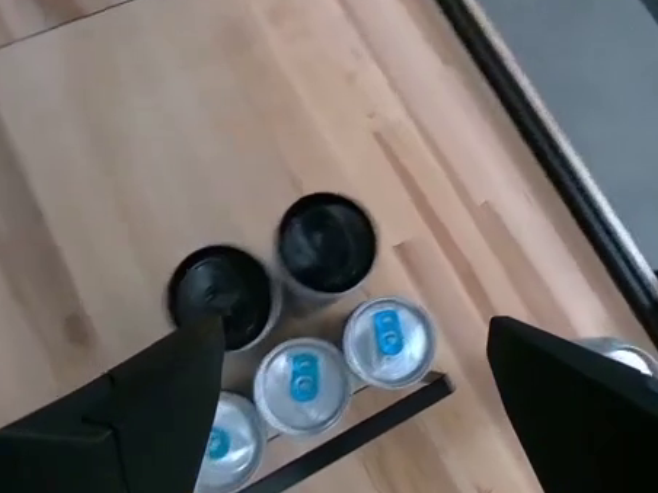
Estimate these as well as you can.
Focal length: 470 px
Input: Work out how far pixel (334, 386) is from the camera's viewpoint. Give it in mm. Number only.
Output: 253
Input: Compute the norm of the vector from pixel (109, 185) to pixel (334, 386). Give it in mm. Number only.
Output: 266
Input: Of pixel (265, 413) and pixel (409, 176), which sits deeper in the scene?
Output: pixel (409, 176)
Input: How far from the camera would you say pixel (406, 205) is, in mm? Number only.
Output: 468
Input: How far back from the lens is pixel (109, 185), in mm? Number only.
Output: 394
